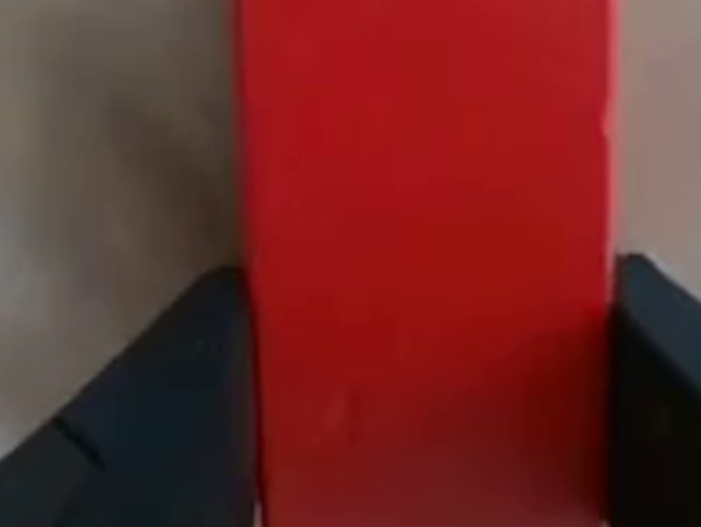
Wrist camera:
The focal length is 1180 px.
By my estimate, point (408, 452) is 97 millimeters from the camera.
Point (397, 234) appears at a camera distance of 92 millimeters.
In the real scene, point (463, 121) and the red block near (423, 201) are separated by 7 millimeters, point to point.
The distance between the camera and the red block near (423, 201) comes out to 91 millimeters.
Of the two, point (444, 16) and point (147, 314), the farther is point (147, 314).
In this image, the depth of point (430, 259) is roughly 92 millimeters.
